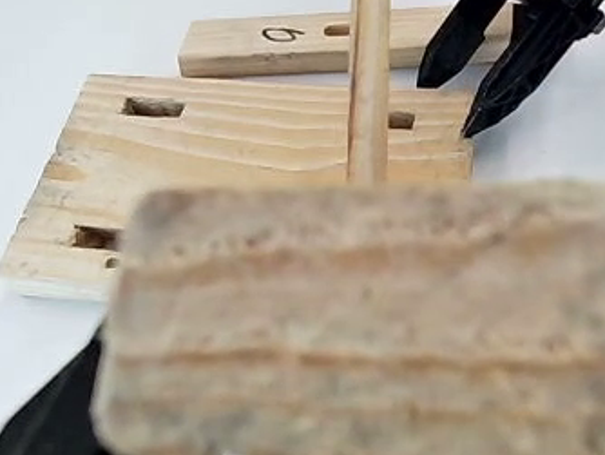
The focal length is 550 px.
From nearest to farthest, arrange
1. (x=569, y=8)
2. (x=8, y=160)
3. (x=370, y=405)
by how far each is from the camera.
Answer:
(x=370, y=405)
(x=569, y=8)
(x=8, y=160)

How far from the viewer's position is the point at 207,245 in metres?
0.06

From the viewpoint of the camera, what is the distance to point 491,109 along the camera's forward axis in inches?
10.91

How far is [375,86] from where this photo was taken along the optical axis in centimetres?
10.9

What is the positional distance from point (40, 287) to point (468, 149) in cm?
23.5

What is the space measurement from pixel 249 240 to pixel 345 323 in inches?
0.56

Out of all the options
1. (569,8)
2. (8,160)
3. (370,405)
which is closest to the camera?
(370,405)

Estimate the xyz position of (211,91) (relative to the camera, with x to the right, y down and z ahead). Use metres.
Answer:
(-0.054, -0.081, 0.328)

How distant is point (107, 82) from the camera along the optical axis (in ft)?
1.10

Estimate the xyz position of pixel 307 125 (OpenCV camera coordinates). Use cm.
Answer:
(0.3, -5.8, 31.1)

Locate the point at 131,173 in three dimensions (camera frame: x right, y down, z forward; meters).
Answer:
(-0.092, -0.030, 0.305)

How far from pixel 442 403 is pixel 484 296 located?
1.1 centimetres

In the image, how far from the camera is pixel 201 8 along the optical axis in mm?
393

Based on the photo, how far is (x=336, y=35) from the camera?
35.1 cm

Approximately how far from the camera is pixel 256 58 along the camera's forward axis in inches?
13.78

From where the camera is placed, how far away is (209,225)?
63 millimetres

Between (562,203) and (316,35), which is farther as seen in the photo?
(316,35)

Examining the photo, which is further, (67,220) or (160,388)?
(67,220)

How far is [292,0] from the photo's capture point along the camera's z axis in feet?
1.27

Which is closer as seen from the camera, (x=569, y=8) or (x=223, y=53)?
(x=569, y=8)

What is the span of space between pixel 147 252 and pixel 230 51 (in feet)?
1.02

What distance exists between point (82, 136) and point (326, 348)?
0.30 m
